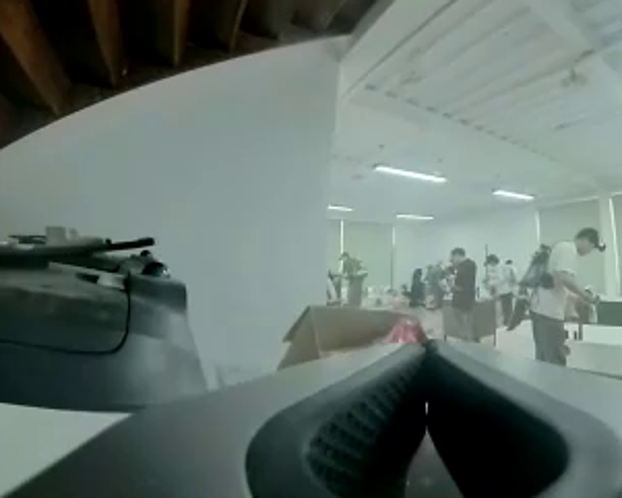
**Question:** Need the closer of the spot at pixel (255, 306) and the spot at pixel (360, 110) to the camera. Answer in JSON.
**Answer:** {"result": "spot at pixel (255, 306)"}

**Question:** Need the closer of the spot at pixel (571, 94) and the spot at pixel (218, 7) to the camera. Answer in JSON.
**Answer:** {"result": "spot at pixel (218, 7)"}

**Question:** Need the closer of the spot at pixel (360, 81) and the spot at pixel (317, 48) to the camera. Answer in JSON.
**Answer:** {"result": "spot at pixel (317, 48)"}

**Question:** From this vantage point, how far off is the spot at pixel (313, 251)? Measure in metres. Answer in JSON.
**Answer:** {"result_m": 1.86}

